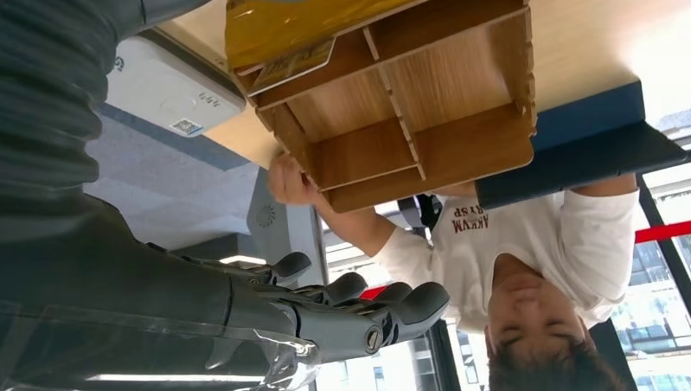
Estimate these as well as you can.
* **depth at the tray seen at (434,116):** 356 mm
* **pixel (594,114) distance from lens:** 517 mm
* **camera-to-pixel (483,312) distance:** 844 mm
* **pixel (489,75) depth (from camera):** 325 mm
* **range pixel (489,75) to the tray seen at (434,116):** 59 mm
